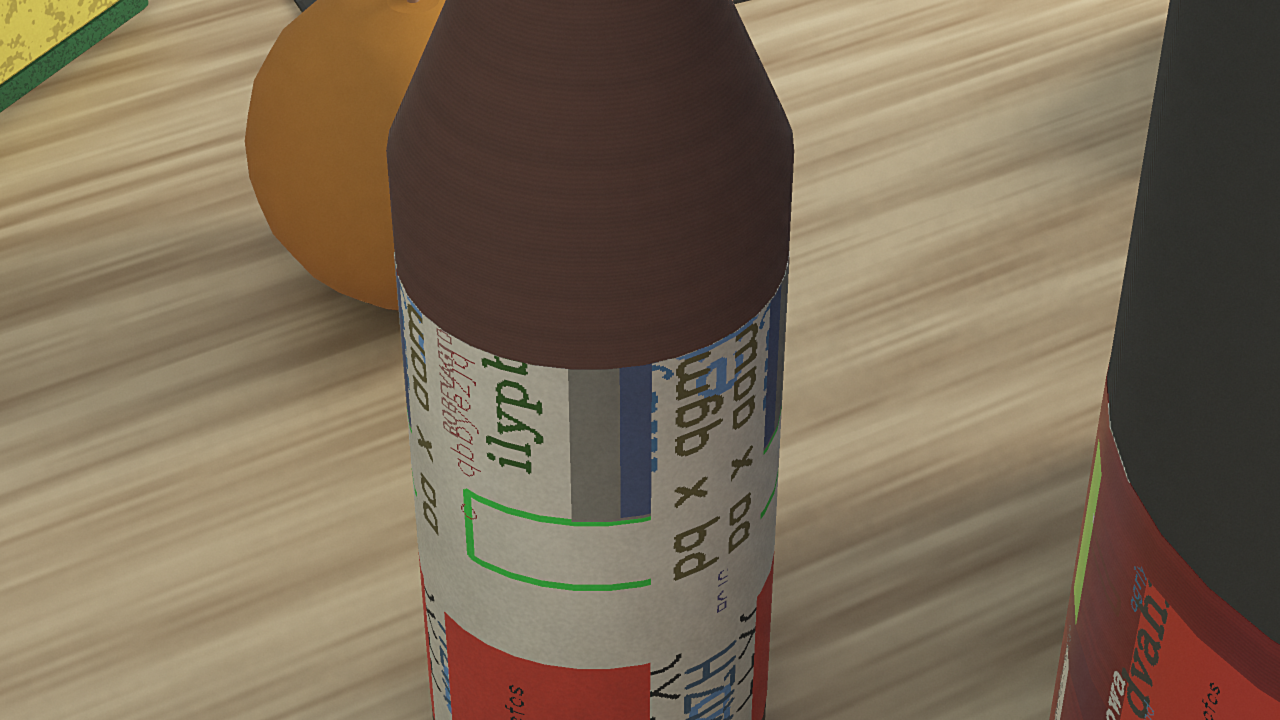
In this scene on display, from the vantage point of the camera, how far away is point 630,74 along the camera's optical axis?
0.967 ft

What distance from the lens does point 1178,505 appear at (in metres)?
0.213

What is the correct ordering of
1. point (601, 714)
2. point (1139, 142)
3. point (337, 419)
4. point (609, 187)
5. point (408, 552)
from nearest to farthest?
point (609, 187) → point (601, 714) → point (408, 552) → point (337, 419) → point (1139, 142)

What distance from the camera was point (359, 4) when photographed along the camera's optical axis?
0.463 m

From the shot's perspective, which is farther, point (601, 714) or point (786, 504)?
point (786, 504)

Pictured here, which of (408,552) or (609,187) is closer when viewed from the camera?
(609,187)

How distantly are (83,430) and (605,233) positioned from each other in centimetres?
19.8

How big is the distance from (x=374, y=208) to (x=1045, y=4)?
0.705 feet

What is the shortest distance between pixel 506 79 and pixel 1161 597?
11.6 centimetres

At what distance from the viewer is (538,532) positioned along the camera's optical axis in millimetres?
332

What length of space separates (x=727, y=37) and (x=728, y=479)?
67mm

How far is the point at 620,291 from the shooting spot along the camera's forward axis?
0.304m

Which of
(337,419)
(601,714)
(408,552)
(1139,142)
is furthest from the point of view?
(1139,142)

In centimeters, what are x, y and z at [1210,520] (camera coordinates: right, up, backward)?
(5.1, -1.4, -20.9)

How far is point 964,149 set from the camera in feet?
1.772

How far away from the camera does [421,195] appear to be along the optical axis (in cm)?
30.9

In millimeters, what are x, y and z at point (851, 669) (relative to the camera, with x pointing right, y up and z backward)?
(37, -55, -414)

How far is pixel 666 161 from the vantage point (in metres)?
0.299

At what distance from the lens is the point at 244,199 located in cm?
52.5

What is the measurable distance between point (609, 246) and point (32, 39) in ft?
0.965

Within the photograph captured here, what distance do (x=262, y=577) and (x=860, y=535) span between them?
0.112 meters

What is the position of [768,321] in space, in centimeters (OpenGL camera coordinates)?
(1.8, 0.5, -32.6)
